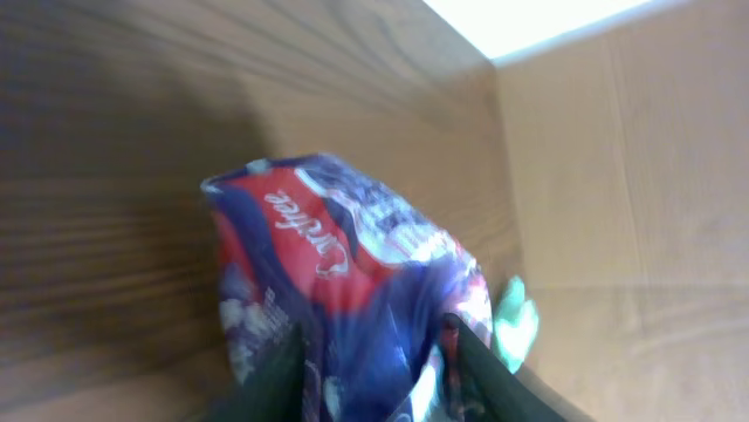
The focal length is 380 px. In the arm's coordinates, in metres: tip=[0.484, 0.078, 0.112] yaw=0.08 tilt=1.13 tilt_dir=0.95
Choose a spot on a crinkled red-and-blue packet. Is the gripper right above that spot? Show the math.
Crinkled red-and-blue packet: at (339, 258)
Going straight down, the gripper lands at: (370, 349)
Offset right in the picture ≈ -0.008 m
Offset up in the picture ≈ 0.022 m
Picture right, in the arm's axes = (cos(yaw), sin(yaw)) = (cos(0.08), sin(0.08)) = (0.997, 0.080)
Picture up, in the arm's axes = (-sin(yaw), cos(yaw)) = (-0.080, 0.997)
Move = offset right × picture right + offset up × picture up = -0.008 × (0.997, 0.080) + 0.022 × (-0.080, 0.997) = (-0.010, 0.021) m
Target = tip + move = (0.484, 0.078) + (-0.010, 0.021) = (0.474, 0.099) m
Distance to move = √((-0.010)² + 0.021²) = 0.023 m
Lined up (within 0.02 m)? 0.023 ≥ 0.02, so no
